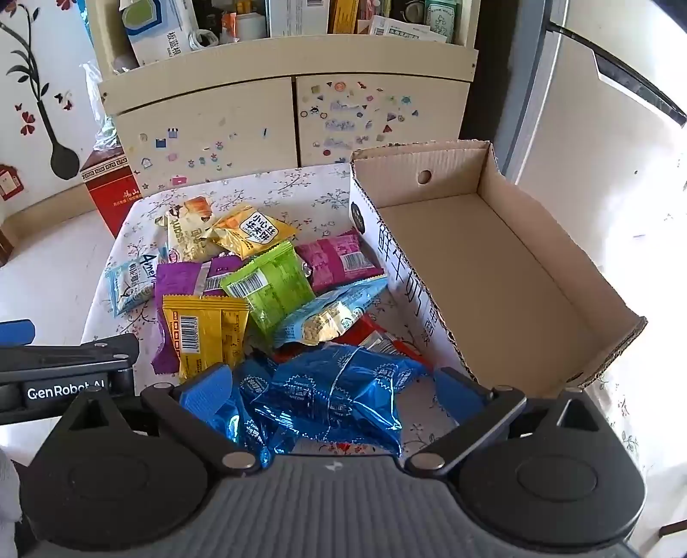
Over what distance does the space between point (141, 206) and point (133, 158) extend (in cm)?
7.9

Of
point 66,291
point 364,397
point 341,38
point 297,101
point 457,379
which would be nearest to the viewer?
point 457,379

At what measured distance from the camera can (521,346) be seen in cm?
26.1

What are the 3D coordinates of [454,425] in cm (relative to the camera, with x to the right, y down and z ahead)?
(9.8, 10.7, 23.0)

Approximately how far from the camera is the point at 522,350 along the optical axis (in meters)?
0.259

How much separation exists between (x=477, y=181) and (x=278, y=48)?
317mm

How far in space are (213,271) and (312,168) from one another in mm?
260

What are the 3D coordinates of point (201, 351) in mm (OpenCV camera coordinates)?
(-101, 45, 227)

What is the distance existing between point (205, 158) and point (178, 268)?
224 mm

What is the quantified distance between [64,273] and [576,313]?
1.185 m

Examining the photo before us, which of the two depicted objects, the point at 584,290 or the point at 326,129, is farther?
the point at 326,129

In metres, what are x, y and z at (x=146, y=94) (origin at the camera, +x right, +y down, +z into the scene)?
(-0.254, -0.270, 0.317)

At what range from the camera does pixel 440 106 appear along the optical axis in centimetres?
41.3

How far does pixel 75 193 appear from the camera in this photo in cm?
82.9

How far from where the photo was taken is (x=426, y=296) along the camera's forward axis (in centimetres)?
22.5

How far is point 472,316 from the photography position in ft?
0.929

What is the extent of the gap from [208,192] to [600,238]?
33.90 inches

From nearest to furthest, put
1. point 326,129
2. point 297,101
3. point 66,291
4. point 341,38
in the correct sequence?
point 341,38, point 297,101, point 326,129, point 66,291

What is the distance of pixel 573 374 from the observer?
0.234m

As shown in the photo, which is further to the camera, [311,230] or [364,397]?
[311,230]

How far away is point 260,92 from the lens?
361mm

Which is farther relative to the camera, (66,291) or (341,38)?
(66,291)

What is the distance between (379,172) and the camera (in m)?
0.332
